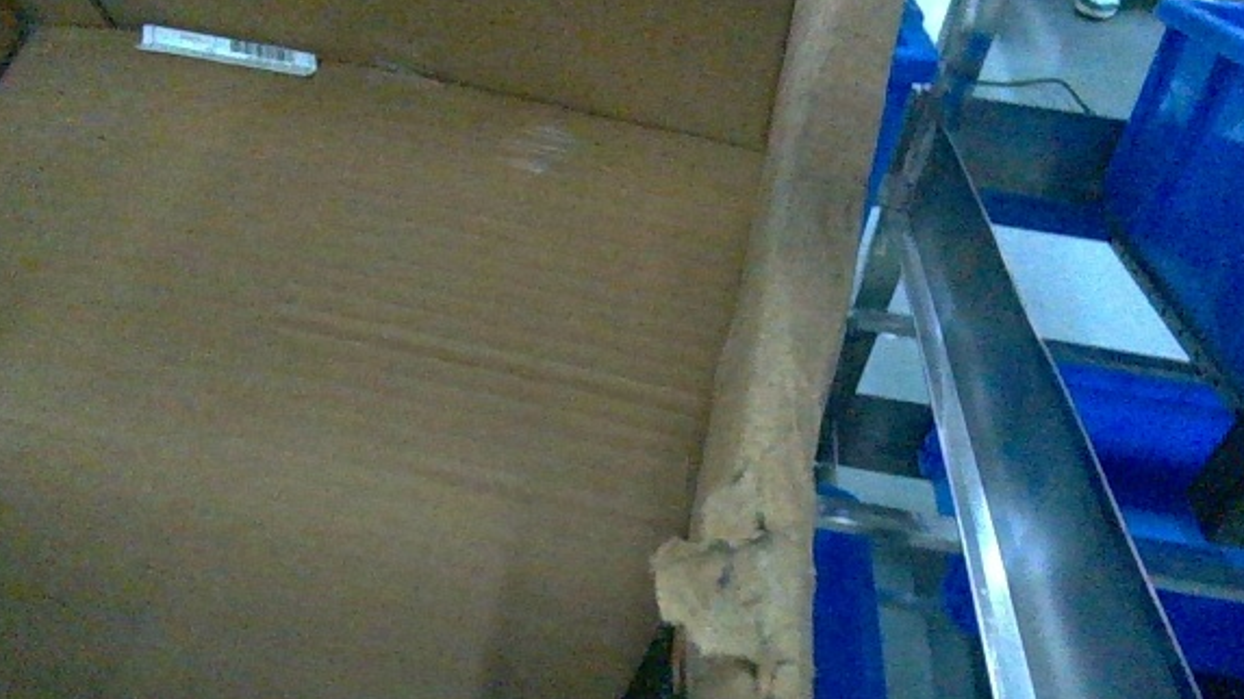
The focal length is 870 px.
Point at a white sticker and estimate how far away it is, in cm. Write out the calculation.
Position in the image: (233, 48)
Endpoints: (139, 36), (314, 65)
Span in pixels = √((314 − 139)² + (65 − 36)²) = 177 px
True span ≈ 6.8 cm
Distance = focal length × true span ÷ span in pixels = 870 × 6.8 ÷ 177 = 33.4 cm
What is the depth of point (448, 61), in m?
0.311
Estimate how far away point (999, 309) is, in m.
0.536
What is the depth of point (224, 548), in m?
0.249
